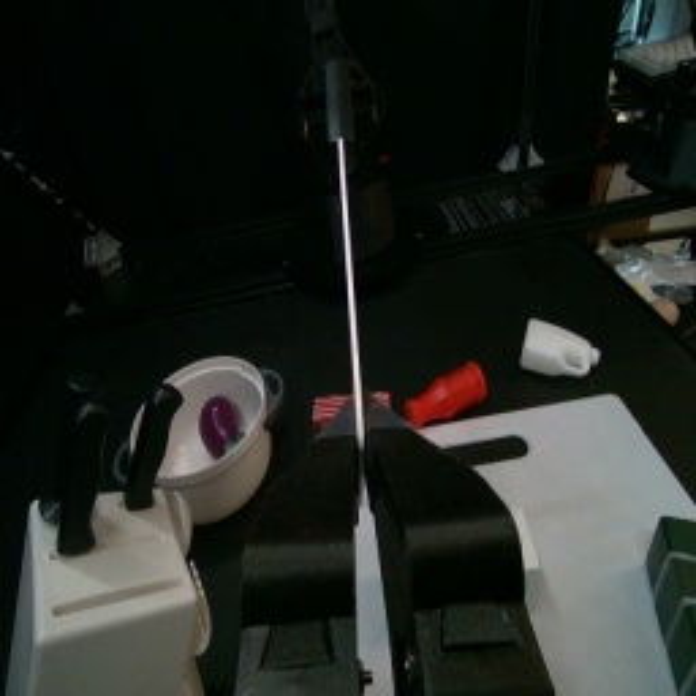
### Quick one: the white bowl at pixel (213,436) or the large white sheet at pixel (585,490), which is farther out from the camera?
the white bowl

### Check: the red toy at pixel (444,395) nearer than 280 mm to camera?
no

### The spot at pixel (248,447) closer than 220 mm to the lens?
no

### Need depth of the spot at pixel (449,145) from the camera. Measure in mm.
748 mm

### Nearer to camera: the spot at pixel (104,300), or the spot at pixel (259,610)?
the spot at pixel (259,610)

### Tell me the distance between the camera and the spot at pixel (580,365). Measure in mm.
409 mm

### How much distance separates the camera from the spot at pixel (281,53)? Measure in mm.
653 mm

